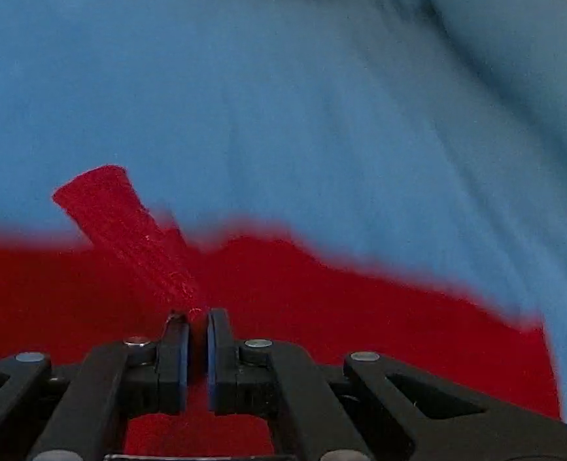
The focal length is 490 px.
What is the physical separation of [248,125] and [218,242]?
17.0 cm

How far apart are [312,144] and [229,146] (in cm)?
8.6

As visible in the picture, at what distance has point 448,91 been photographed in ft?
2.208

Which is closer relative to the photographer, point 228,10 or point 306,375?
point 306,375

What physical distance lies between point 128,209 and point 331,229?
22.7 cm

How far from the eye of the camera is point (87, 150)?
365mm

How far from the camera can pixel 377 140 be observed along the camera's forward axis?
501 mm

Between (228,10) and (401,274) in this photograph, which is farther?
(228,10)

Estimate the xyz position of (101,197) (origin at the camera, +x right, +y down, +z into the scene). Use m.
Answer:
(-0.065, -0.012, 0.165)

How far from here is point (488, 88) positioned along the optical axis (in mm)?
733

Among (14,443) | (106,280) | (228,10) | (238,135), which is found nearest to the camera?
(14,443)

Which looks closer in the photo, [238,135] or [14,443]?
[14,443]

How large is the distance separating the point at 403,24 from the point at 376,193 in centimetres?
62.2

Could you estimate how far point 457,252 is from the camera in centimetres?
39.3

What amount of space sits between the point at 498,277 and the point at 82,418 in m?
0.380

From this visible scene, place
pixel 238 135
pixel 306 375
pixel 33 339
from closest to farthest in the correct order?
pixel 306 375, pixel 33 339, pixel 238 135

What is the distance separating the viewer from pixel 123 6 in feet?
2.079

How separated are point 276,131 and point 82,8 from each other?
38.2 centimetres

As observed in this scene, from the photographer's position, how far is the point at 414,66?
0.716 metres

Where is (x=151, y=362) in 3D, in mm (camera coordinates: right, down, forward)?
(-29, 30, 105)

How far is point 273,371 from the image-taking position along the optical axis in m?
0.096

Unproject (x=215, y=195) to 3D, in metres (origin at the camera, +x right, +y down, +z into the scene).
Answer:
(-0.051, -0.026, 0.365)

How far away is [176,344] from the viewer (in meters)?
0.114
